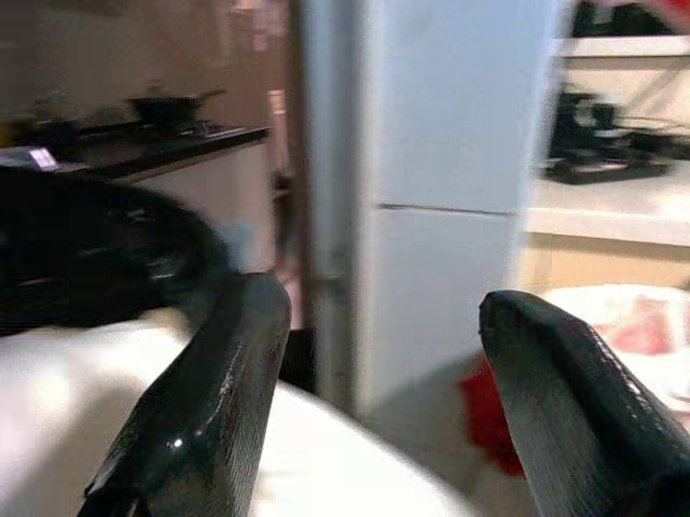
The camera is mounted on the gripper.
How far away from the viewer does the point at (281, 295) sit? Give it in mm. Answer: Roughly 95 millimeters.
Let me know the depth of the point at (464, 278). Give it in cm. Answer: That's 41.9 centimeters.
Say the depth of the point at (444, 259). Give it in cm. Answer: About 41.5 centimeters from the camera.
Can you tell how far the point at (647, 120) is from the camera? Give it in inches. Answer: I'd estimate 35.7 inches.
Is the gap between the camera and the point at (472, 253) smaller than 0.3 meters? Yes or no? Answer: no
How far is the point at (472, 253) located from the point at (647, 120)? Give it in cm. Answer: Around 76.9 centimeters.
